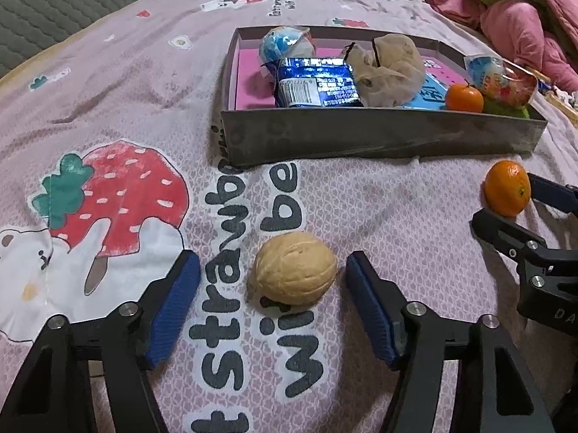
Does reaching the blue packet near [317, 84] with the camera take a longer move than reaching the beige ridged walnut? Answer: yes
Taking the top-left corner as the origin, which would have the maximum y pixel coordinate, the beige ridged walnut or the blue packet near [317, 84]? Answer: the beige ridged walnut
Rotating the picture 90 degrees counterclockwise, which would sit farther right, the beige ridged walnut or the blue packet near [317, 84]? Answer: the beige ridged walnut
